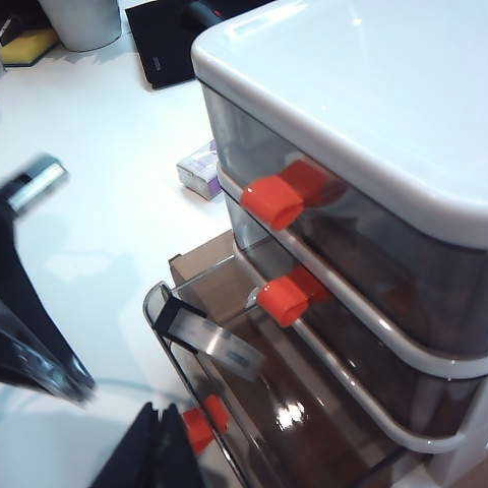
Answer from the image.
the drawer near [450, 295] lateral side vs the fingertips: Right
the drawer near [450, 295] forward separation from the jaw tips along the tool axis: 2.3 cm
